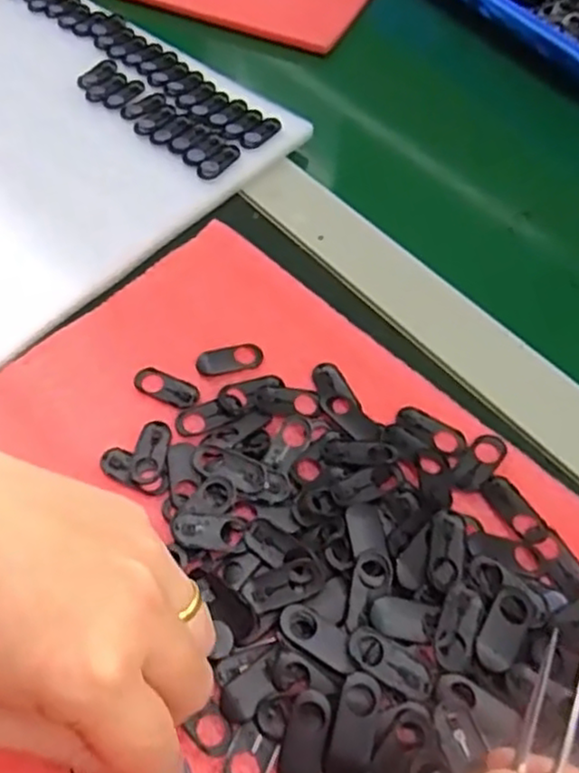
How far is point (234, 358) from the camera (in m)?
0.335
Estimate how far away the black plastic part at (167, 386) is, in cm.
33.0
